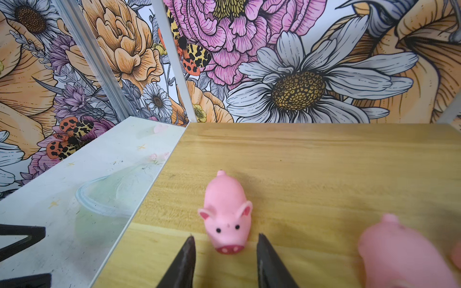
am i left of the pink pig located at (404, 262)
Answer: Yes
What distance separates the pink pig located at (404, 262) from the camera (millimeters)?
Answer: Roughly 71 millimetres
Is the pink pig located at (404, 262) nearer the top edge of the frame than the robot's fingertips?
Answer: No
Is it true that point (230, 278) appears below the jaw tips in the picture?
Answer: Yes
